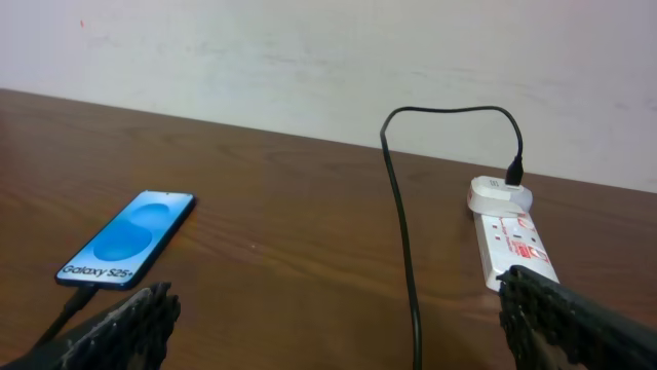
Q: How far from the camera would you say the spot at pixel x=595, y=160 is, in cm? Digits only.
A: 54.0
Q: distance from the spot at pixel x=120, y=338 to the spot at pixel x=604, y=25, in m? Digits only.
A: 0.640
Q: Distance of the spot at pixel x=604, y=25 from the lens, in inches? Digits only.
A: 18.3
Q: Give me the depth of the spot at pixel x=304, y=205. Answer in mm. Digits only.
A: 444
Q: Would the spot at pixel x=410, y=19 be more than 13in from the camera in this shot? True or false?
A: true
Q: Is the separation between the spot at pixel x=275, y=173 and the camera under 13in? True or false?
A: false
